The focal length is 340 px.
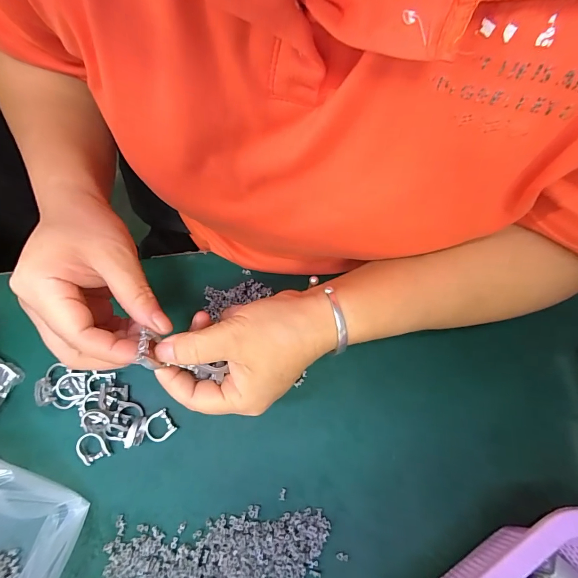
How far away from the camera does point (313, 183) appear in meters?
0.201

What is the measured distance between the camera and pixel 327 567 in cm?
23.7

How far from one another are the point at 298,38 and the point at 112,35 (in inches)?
3.38

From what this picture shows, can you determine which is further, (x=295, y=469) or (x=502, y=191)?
(x=295, y=469)

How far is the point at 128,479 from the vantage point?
0.847ft

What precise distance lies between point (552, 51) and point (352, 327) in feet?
0.473

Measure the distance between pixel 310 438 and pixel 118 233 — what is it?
8.21 inches

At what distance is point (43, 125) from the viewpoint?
0.233 meters

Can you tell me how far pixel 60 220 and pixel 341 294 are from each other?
0.571 feet

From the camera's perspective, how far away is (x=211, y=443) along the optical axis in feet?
0.881

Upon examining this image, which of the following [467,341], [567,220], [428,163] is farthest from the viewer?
[467,341]

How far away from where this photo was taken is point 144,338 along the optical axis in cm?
19.7

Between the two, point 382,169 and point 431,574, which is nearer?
point 382,169

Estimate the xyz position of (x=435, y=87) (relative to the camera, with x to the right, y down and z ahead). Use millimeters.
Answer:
(61, -83, 151)

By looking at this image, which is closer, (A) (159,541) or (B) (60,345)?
(B) (60,345)

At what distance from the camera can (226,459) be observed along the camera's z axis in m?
0.265

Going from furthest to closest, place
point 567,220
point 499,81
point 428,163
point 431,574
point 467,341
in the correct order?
1. point 467,341
2. point 431,574
3. point 567,220
4. point 428,163
5. point 499,81

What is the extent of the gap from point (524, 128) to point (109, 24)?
0.180 meters

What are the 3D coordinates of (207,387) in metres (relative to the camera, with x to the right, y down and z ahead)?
(-0.051, 0.062, 0.203)

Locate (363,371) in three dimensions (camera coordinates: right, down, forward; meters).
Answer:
(0.063, 0.073, 0.287)

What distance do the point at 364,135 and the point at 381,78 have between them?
2.5 centimetres

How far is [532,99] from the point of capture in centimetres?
14.0

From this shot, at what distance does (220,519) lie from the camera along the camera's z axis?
24.7 centimetres
